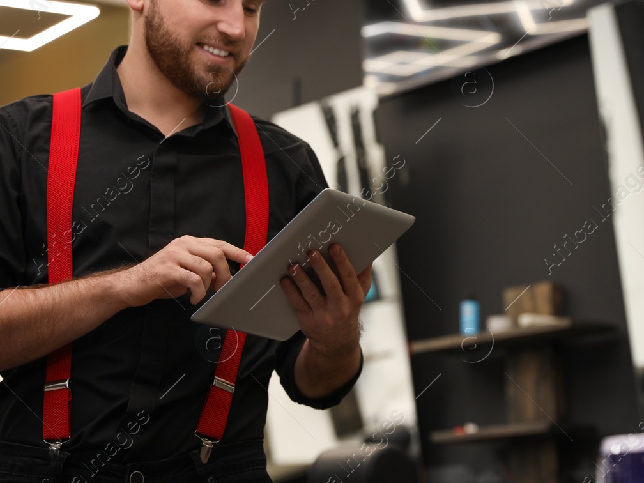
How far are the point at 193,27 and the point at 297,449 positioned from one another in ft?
10.9

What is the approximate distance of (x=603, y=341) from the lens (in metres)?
3.59

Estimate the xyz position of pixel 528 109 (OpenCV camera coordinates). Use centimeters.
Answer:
(98, -63, 393)

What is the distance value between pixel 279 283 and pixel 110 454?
326mm

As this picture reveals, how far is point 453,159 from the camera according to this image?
427 cm

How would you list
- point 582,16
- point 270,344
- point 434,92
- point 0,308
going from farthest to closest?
point 434,92
point 582,16
point 270,344
point 0,308

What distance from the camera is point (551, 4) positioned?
3719 mm

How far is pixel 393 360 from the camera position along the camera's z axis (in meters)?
4.15

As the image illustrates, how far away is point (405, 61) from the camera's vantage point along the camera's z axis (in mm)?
4347

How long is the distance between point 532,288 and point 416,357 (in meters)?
0.86

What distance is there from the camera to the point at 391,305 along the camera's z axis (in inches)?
165

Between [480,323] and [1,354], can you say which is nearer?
[1,354]

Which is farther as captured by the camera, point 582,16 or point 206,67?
point 582,16

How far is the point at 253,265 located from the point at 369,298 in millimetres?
3089

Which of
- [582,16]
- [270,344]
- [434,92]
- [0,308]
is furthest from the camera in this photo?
[434,92]

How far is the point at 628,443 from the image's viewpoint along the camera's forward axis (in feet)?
6.32

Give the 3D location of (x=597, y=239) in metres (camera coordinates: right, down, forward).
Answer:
(1.20, -0.01, 3.62)

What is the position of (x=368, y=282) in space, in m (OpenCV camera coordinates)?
(0.07, 0.06, 1.29)

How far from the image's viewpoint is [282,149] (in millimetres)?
1451

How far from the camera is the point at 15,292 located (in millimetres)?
1123

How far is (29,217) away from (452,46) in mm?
3237

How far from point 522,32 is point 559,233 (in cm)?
95
